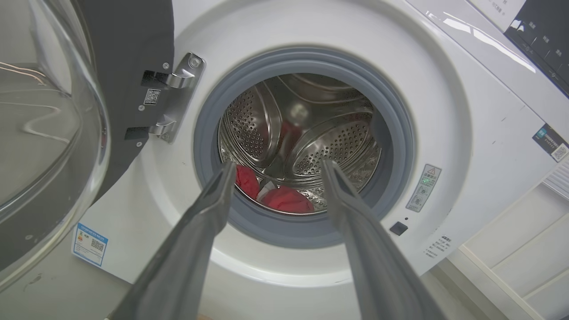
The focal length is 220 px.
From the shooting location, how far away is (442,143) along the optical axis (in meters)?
0.311

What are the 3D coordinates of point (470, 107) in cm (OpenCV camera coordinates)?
(24.1, -6.0, 27.2)

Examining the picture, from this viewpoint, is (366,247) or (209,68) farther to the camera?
(209,68)

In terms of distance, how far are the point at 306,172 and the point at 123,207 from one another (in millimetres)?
550

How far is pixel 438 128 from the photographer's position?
302 millimetres

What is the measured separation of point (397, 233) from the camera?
1.252 ft

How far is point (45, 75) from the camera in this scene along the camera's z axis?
0.159 m

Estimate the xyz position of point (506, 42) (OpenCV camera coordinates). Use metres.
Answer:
(0.266, -0.133, 0.243)

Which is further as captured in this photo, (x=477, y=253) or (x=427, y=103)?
(x=477, y=253)

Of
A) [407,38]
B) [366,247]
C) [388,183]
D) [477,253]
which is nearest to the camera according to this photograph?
[366,247]

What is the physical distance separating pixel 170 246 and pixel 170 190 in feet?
1.182

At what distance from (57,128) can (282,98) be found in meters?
0.552

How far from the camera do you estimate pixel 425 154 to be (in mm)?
321

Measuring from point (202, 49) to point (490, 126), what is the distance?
0.396 meters

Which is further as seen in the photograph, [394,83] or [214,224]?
[394,83]

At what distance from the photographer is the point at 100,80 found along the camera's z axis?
0.647ft

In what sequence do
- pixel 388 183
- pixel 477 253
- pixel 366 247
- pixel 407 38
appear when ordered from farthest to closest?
pixel 477 253 → pixel 388 183 → pixel 407 38 → pixel 366 247

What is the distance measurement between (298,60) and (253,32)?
6.7cm

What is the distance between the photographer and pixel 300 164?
0.784 m

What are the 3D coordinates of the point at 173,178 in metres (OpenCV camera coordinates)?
(-0.188, 0.042, 0.377)

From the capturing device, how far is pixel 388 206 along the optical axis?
36.0cm

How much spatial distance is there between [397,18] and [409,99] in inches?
4.04

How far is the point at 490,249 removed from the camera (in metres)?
1.399
